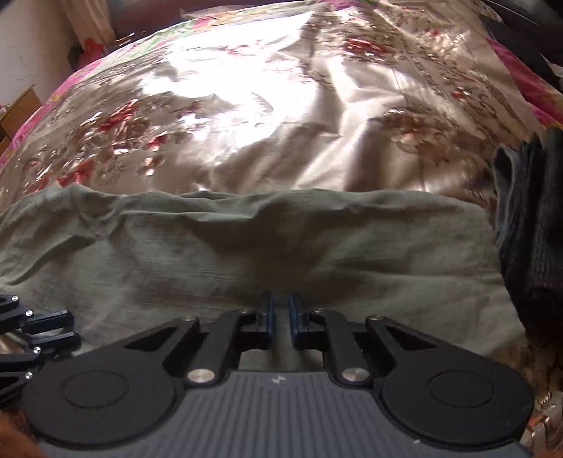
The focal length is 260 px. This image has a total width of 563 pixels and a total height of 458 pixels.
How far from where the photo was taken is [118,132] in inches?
14.31

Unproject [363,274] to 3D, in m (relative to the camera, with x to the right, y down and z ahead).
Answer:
(0.051, 0.023, 0.150)

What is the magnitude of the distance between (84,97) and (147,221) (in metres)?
0.717

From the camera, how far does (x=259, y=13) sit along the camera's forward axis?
0.665 metres

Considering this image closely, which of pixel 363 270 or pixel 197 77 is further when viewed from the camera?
pixel 197 77

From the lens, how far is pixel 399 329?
7.8 centimetres

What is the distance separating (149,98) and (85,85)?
590mm

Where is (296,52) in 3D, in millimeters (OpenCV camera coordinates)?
(35, -353, 414)

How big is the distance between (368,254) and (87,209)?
293 millimetres

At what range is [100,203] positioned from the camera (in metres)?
0.243

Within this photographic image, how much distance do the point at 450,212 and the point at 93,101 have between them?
787mm

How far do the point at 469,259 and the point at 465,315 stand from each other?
0.125 ft

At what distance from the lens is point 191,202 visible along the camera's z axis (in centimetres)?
21.6

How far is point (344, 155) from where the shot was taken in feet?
0.767

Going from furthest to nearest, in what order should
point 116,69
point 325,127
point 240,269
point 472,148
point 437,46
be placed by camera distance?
point 116,69 > point 437,46 > point 325,127 > point 472,148 > point 240,269

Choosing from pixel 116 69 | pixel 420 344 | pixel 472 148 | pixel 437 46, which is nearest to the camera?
pixel 420 344

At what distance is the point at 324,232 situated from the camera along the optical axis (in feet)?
0.560

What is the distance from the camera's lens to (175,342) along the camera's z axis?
0.227 ft

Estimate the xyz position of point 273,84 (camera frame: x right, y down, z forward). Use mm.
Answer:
(-6, -230, 352)

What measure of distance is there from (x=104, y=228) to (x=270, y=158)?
0.608ft

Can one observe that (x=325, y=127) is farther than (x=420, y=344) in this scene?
Yes

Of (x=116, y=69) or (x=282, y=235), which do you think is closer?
(x=282, y=235)

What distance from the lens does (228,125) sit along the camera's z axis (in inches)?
11.82
